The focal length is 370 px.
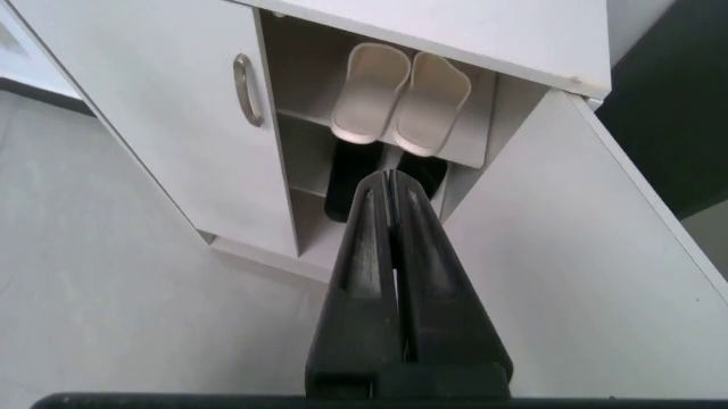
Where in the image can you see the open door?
(569, 261)

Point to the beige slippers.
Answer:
[400, 83]

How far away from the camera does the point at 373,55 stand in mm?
512

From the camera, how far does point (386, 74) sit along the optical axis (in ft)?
1.740
